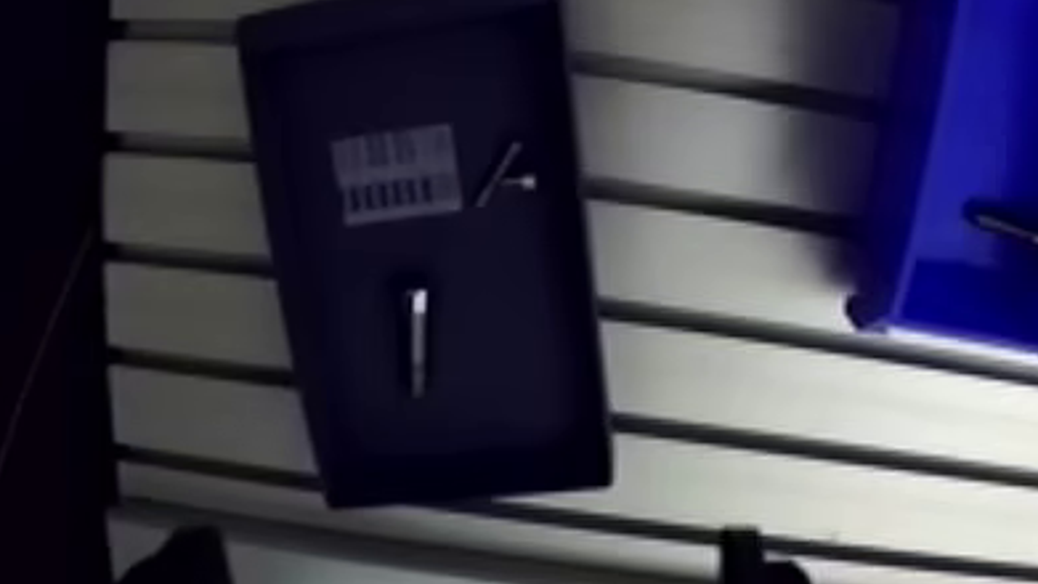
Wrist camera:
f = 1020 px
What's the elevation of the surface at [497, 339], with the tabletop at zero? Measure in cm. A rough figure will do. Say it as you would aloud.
zero centimetres
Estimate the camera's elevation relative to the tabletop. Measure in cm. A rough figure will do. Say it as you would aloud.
forty-one centimetres
